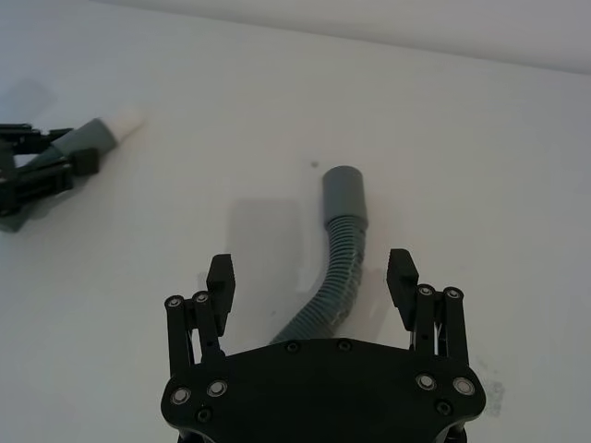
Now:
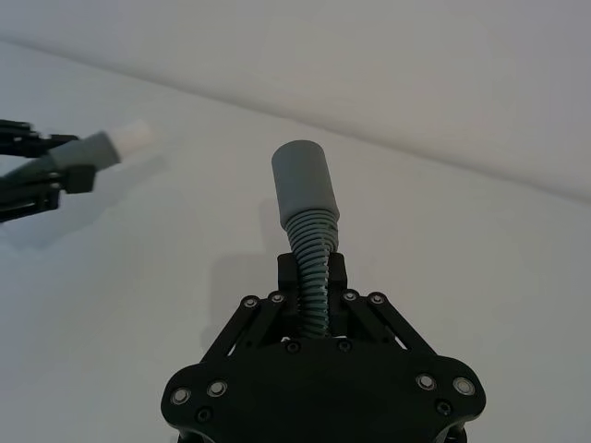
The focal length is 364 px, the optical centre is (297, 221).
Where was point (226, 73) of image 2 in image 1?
out of view
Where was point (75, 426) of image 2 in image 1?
[121, 343]
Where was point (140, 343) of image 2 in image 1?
[167, 267]
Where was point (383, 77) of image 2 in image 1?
out of view
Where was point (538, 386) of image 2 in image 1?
[557, 262]
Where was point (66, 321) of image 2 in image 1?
[93, 255]
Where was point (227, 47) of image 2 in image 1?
out of view
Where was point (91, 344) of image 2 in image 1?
[121, 273]
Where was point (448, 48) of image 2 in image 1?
out of view
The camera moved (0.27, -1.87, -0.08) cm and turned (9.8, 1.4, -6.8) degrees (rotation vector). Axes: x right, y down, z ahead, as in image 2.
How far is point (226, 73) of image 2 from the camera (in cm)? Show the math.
Same point in image 1: out of view, so can't triangulate
Depth ≈ 47.8 cm
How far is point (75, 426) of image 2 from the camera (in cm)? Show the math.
Same point in image 1: (121, 343)
Lens distortion: small
Corrected for the turn = (121, 343) rotated by (-9.8, -1.4, 6.8) degrees = (78, 394)
Shift in y = 394 − 426 = -32 px
Pixels from centre = 394 − 221 = 173 px
Depth = (focal length × move down − pixels from centre × move ahead) / shift = (364 × (-1.87) − 173 × (-0.08)) / (-32) = (-680.68 − (-13.84)) / (-32) = -666.84 / (-32) = 20.8 cm
